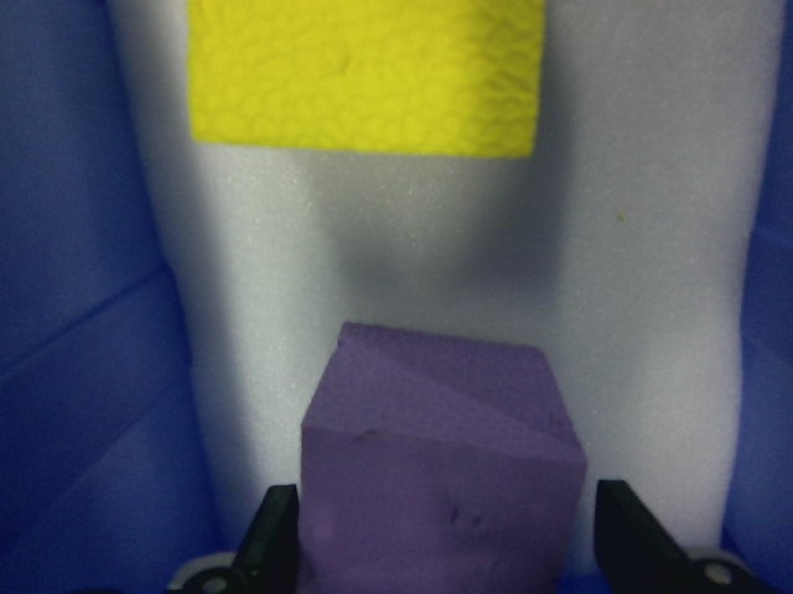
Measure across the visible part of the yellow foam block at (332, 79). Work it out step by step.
True size ≈ 5.9 cm
Opposite edges: (188, 79), (539, 79)
Size in the image = 539 − 188 = 351 px
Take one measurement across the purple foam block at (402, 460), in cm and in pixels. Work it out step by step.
True size ≈ 5.9 cm
Opposite edges: (301, 457), (587, 466)
Size in the image = √((587 − 301)² + (466 − 457)²) = 286 px
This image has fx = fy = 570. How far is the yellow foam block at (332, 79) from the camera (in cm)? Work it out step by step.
Depth = focal length × true size ÷ size in the image = 570 × 5.9 ÷ 351 = 9.6 cm
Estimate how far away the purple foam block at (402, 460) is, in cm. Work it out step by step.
Depth = focal length × true size ÷ size in the image = 570 × 5.9 ÷ 286 = 11.8 cm
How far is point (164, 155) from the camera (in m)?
0.16
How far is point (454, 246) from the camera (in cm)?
16.8
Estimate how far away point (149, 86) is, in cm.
15.8
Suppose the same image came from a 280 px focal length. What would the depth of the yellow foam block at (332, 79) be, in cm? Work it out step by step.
Depth = focal length × true size ÷ size in the image = 280 × 5.9 ÷ 351 = 4.7 cm
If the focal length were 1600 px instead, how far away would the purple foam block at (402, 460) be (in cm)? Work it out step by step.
Depth = focal length × true size ÷ size in the image = 1600 × 5.9 ÷ 286 = 33.0 cm
